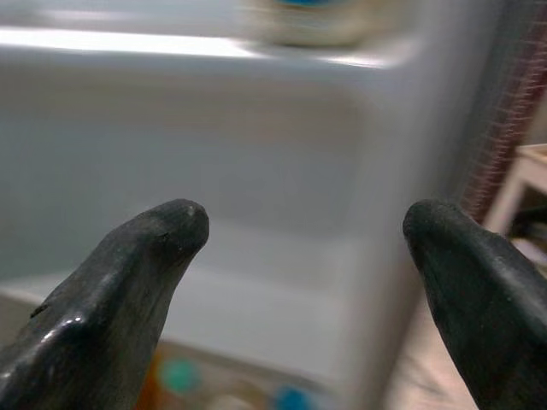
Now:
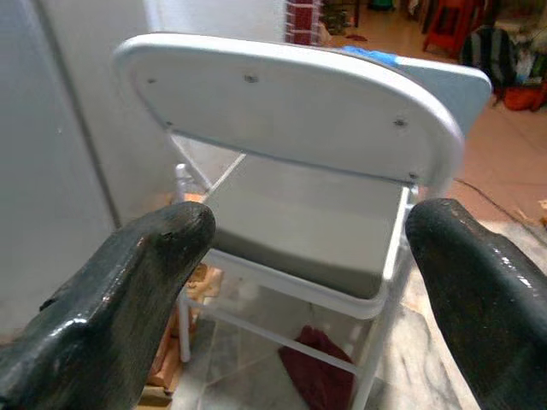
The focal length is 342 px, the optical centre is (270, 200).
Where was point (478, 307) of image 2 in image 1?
on the gripper
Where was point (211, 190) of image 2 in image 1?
hidden
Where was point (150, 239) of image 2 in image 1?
on the gripper
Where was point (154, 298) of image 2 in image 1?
on the gripper
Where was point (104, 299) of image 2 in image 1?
on the gripper
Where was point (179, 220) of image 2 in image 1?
on the gripper
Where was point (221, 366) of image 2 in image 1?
out of view
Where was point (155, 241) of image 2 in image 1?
on the gripper
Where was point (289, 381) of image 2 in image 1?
out of view
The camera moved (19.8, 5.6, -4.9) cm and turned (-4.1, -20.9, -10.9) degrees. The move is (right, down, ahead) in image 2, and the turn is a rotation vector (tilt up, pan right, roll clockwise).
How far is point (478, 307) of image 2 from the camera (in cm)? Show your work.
Match in image 1: it moves with the camera, so can't triangulate
Depth by eye ~ 6.9 cm
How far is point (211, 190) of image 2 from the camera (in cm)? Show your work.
Match in image 1: hidden, so can't triangulate
Depth by eye ~ 71.8 cm
